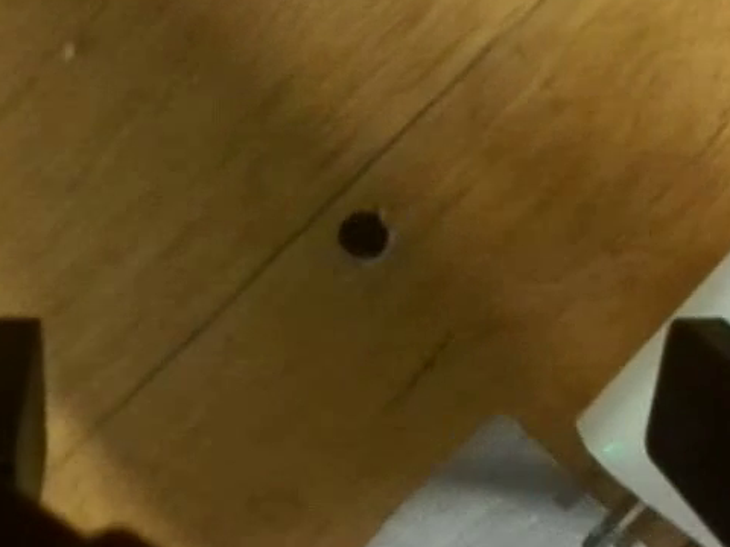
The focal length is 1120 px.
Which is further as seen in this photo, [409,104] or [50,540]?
[409,104]

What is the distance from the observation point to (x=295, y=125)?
0.689 ft

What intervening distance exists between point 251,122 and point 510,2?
1.97 inches

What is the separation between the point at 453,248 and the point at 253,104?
4.6 centimetres

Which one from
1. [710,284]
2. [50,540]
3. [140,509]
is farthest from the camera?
[140,509]

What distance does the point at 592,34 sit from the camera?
206 millimetres

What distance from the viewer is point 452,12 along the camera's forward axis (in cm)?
20.6

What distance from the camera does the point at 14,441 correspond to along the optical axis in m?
0.121

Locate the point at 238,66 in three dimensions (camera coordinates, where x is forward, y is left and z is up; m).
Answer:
(0.209, 0.024, 0.039)

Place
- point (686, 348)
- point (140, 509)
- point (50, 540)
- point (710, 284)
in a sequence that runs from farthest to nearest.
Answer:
point (140, 509), point (710, 284), point (686, 348), point (50, 540)

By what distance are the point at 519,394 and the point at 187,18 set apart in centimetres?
9.4

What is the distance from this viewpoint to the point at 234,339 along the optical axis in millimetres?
218

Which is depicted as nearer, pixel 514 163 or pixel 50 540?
pixel 50 540

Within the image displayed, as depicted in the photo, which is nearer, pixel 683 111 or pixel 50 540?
pixel 50 540

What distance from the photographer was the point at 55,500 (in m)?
0.225

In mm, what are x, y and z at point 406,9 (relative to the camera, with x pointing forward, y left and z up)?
(206, -7, 47)

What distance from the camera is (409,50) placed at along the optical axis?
20.7cm

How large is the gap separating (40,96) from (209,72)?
3.4 cm

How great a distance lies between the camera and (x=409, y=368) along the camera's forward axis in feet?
0.713

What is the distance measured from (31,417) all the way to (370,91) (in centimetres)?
10.0

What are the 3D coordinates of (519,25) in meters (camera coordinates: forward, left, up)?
(0.206, -0.026, 0.044)

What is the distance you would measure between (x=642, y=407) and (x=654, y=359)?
1.1 centimetres

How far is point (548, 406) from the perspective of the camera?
218 millimetres
